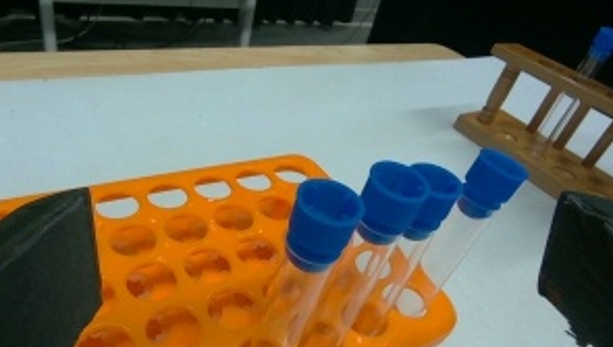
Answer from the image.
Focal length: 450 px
Q: From the camera, how far is the spot at pixel (150,3), in centimeters?
A: About 167.0 cm.
Q: Which is nearer in depth, the spot at pixel (493,223) or the spot at pixel (269,77)?
A: The spot at pixel (493,223).
Q: From the camera, how far is the spot at pixel (1,7), in centimeters?
A: About 176.6 cm.
